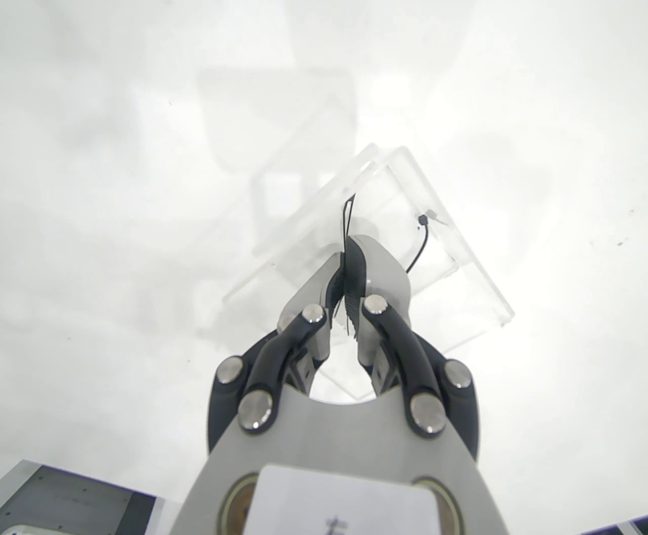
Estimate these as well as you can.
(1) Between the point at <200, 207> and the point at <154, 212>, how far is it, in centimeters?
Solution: about 2.4 cm
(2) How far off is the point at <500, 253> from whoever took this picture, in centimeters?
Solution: about 13.4 cm
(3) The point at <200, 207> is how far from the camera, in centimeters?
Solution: about 11.7 cm
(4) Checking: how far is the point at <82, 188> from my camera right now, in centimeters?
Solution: about 11.0 cm
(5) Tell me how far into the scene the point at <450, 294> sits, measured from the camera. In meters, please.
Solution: about 0.146 m
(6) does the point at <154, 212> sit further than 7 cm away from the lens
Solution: yes
